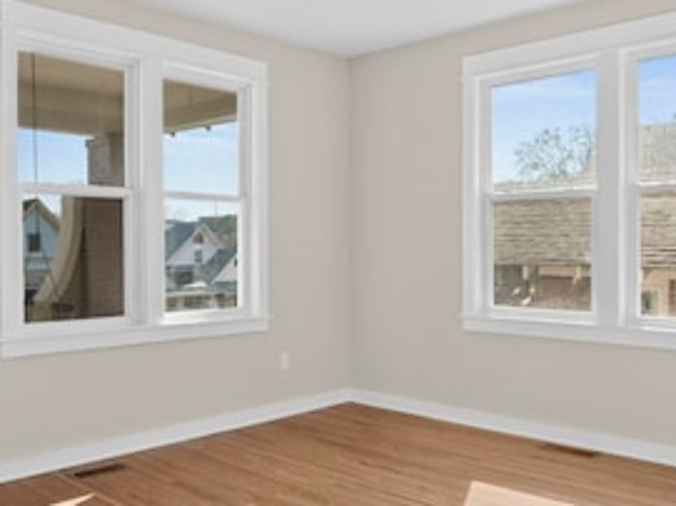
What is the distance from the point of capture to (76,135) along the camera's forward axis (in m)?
4.23

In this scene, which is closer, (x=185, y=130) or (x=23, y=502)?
(x=23, y=502)

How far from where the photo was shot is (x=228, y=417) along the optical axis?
196 inches

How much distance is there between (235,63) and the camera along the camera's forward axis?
16.4ft

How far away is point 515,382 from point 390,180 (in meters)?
1.74

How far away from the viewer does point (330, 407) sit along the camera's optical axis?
5697 millimetres

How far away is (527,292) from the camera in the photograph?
5136mm

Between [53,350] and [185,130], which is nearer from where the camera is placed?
[53,350]

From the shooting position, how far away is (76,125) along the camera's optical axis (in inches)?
167

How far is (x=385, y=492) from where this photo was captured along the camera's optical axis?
3.80m

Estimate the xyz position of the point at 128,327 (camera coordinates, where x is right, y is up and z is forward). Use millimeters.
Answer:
(-1315, -463, 4411)

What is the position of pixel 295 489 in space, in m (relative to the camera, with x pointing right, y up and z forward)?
(-0.24, -1.22, 3.78)

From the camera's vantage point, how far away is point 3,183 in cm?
374

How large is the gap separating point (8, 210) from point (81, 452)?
4.77 ft

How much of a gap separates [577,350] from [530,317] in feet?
1.25

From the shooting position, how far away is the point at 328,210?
579cm

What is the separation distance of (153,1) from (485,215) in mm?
2678

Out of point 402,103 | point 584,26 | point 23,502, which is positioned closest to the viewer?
point 23,502

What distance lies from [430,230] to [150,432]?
2.46 meters

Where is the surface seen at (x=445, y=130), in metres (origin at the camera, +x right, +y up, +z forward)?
(0.74, 0.89, 5.38)

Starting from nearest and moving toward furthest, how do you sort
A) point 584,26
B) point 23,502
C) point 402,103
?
point 23,502
point 584,26
point 402,103

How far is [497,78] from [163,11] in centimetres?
232

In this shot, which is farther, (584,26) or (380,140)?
(380,140)
